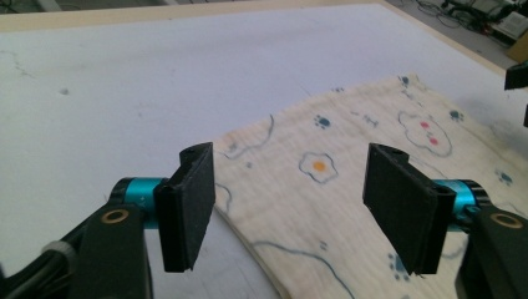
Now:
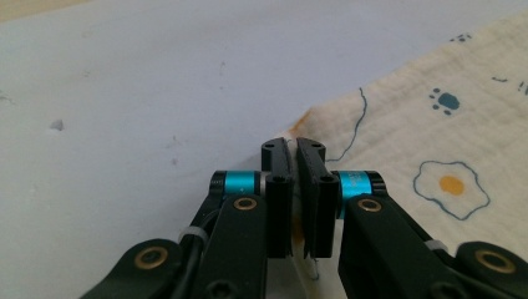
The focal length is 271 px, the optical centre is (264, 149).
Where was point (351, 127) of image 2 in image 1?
[266, 133]
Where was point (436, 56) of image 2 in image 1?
[321, 98]
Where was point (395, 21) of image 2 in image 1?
[300, 76]
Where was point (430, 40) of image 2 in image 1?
[319, 89]
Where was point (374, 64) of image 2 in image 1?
[283, 98]
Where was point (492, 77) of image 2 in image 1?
[350, 112]
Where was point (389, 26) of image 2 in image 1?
[295, 79]
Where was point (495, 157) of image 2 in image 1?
[344, 152]
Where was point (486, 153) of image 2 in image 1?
[340, 150]
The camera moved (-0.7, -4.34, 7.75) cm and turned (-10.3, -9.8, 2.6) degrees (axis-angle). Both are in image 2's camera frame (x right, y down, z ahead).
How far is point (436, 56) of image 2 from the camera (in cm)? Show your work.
Match in image 1: (321, 98)
Lens distortion: small
With the camera's turn undone = (321, 98) rotated by (10.3, 9.8, -2.6) degrees = (373, 37)
Shift in x = 373 − 436 = -63 px
Pixels from centre = 373 − 264 = 109 px
Depth = (focal length × move right − pixels from centre × move ahead) ÷ shift = (271 × (-0.7) − 109 × 7.75) ÷ (-63) = (-189.7 − 844.75) ÷ (-63) = -1034.45 ÷ (-63) = 16.4 cm
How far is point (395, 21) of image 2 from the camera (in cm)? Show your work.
Match in image 1: (300, 76)
Lens distortion: small
With the camera's turn undone = (300, 76) rotated by (10.3, 9.8, -2.6) degrees = (348, 13)
Shift in x = 348 − 395 = -47 px
Pixels from centre = 348 − 264 = 84 px
Depth = (focal length × move right − pixels from centre × move ahead) ÷ shift = (271 × (-0.7) − 84 × 7.75) ÷ (-47) = (-189.7 − 651) ÷ (-47) = -840.7 ÷ (-47) = 17.9 cm
